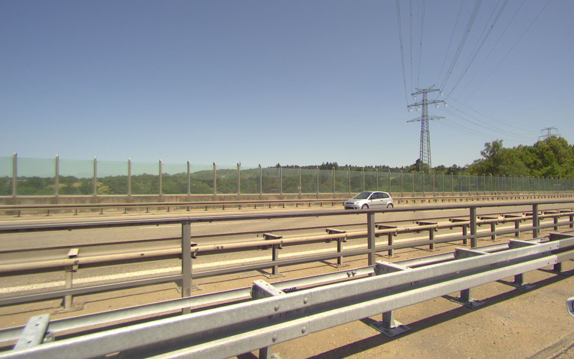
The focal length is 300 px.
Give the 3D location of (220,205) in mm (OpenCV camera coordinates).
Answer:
(-5300, 2006, 23997)

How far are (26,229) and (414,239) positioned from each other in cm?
1354

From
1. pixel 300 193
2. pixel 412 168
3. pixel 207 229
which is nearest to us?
pixel 207 229

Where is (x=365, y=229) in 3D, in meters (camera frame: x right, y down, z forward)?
(1.47, 0.90, 5.65)

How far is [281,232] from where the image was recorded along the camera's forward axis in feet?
33.3

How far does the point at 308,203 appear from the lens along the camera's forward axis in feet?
89.7

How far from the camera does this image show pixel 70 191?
19.3 m

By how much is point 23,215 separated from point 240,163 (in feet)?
45.7

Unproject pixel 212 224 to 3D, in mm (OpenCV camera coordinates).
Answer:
(-3073, 1786, 12478)

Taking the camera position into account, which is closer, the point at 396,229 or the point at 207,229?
the point at 396,229

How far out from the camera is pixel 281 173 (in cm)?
2692

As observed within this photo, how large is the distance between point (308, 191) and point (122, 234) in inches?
788

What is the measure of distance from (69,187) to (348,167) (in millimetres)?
23355

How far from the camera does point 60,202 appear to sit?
17907mm

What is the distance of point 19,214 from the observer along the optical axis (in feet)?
56.4

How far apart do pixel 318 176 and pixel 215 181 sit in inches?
395

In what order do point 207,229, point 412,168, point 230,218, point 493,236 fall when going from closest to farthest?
1. point 493,236
2. point 207,229
3. point 230,218
4. point 412,168

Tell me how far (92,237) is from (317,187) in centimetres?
2165

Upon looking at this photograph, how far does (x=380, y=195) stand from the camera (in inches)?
862

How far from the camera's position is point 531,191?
163ft

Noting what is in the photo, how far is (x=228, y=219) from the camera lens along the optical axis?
14.8 metres

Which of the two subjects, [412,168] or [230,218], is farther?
[412,168]

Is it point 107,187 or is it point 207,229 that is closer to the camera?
point 207,229
